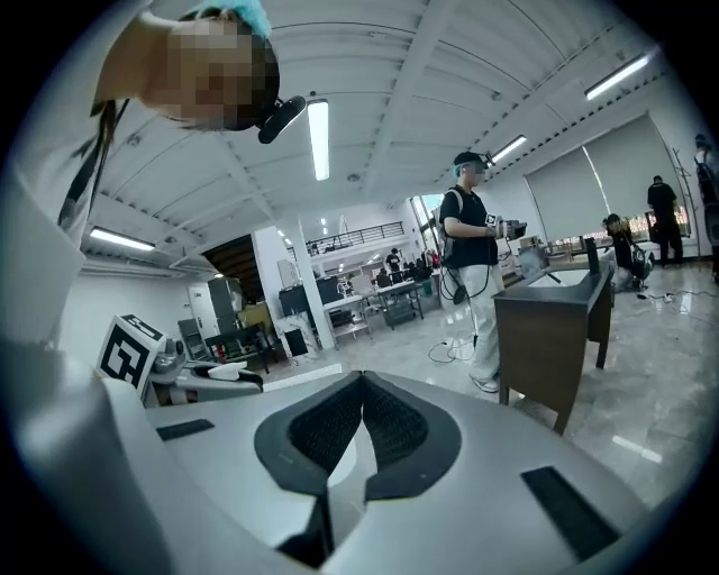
Input: What's the depth of the person at pixel <473, 264> in this frame? A rough figure will do.
Output: Approx. 1.0 m
Input: I'd like the distance from the camera to pixel <221, 293>. A rough figure will do.
Output: Approx. 3.0 m
Input: What depth does the camera see pixel <335, 204> at? A rough figure will do.
Output: Approx. 3.2 m
Input: Depth order question: does pixel <521, 252> come after pixel <443, 374> going away from the camera?
Output: Yes
Input: Compute the depth of pixel <354, 320> in camera coordinates. A rough figure will do.
Output: Approx. 3.5 m
Input: Give me the range from the camera to pixel <254, 195>. A rough figure will do.
Output: Approx. 2.1 m
